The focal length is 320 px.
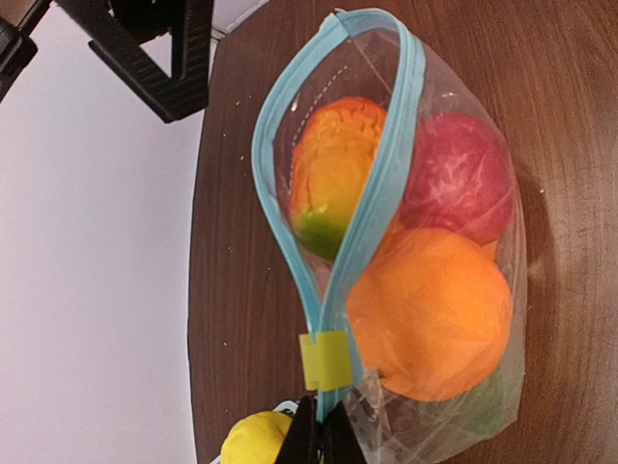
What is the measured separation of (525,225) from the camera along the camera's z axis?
207 millimetres

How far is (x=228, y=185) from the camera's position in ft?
1.615

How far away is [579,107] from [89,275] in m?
0.672

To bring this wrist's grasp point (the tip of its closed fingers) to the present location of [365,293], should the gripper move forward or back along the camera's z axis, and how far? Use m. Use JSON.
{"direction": "forward", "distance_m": 0.023}

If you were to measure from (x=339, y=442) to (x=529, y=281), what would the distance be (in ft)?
0.666

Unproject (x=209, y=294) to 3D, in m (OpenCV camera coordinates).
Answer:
(-0.176, 0.085, 0.504)

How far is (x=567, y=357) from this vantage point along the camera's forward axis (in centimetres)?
17.4

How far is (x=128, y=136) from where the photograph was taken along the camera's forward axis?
1.692ft

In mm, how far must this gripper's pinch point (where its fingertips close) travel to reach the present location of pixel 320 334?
33

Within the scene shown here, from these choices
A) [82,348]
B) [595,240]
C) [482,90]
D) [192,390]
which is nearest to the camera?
[595,240]

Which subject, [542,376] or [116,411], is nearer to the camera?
[542,376]

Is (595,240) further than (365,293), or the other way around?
(595,240)

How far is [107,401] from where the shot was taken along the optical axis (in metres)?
0.454

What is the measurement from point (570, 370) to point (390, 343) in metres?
0.172

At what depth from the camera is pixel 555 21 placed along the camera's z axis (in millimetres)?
183

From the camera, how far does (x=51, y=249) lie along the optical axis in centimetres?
41.5

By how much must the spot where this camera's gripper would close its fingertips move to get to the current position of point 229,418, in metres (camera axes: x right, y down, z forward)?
(-0.138, 0.222, 0.351)

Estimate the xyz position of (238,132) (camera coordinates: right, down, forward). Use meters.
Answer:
(-0.125, -0.173, 0.488)

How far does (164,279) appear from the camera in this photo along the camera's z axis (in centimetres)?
55.9

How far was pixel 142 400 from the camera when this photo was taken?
50.1cm

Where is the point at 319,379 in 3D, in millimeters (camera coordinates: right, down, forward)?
(0, 35, 78)

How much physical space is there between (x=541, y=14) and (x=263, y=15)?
47.9 centimetres

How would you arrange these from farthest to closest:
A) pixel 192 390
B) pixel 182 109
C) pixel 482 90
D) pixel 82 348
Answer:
pixel 192 390 → pixel 82 348 → pixel 482 90 → pixel 182 109

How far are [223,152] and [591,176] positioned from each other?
0.504m

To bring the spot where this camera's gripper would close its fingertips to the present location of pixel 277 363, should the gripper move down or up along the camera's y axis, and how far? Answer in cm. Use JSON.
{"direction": "down", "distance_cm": 9.7}

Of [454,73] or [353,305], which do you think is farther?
[454,73]

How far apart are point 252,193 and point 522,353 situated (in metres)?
0.375
